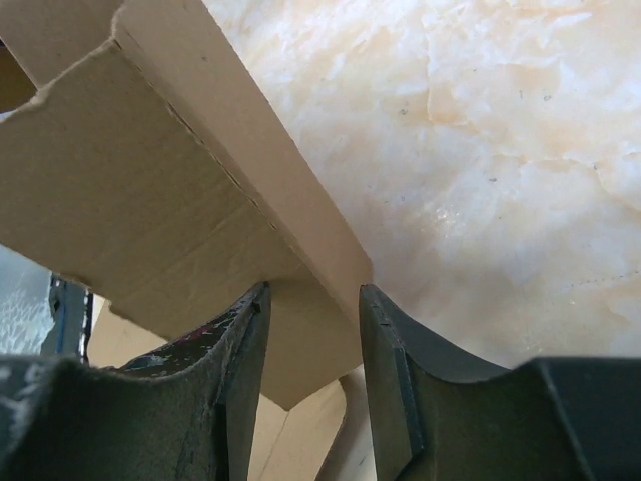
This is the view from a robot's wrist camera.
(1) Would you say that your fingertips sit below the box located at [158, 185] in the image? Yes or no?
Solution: Yes.
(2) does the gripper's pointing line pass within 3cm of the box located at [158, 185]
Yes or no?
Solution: No
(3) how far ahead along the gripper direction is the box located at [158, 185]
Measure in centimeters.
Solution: 0.9cm forward.
